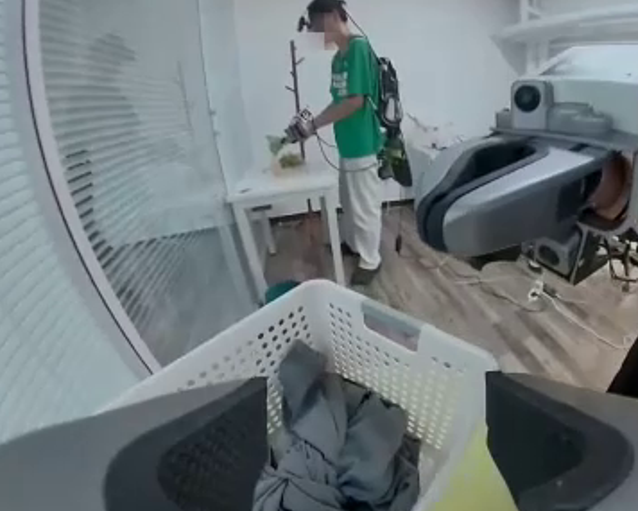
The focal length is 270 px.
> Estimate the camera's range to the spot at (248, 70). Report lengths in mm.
2046
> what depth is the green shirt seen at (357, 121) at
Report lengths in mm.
1414
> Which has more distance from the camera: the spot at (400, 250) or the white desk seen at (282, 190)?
spot at (400, 250)
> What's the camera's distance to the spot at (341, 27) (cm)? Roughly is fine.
124
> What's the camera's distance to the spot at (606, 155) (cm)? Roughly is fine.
8
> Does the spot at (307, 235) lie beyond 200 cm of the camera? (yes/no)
Yes.
